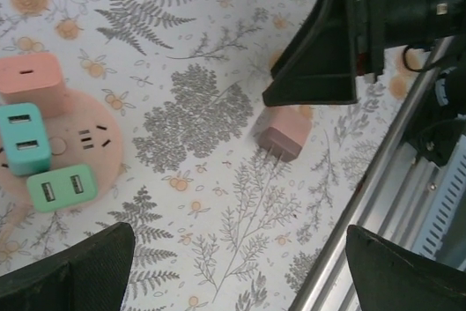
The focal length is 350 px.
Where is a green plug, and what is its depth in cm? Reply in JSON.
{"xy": [61, 187], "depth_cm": 22.6}
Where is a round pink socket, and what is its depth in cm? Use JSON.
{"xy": [89, 156], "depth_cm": 28.1}
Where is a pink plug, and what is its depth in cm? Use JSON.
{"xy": [27, 79], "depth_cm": 23.0}
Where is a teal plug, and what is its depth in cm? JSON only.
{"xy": [23, 138], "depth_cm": 22.3}
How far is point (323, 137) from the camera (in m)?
0.390
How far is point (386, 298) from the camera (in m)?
0.106
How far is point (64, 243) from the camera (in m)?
0.293
